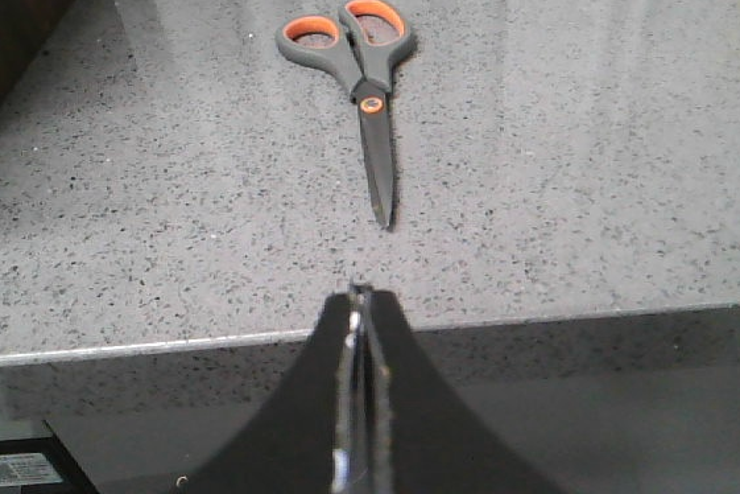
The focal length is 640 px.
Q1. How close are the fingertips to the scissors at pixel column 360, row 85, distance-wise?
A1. 23.7 cm

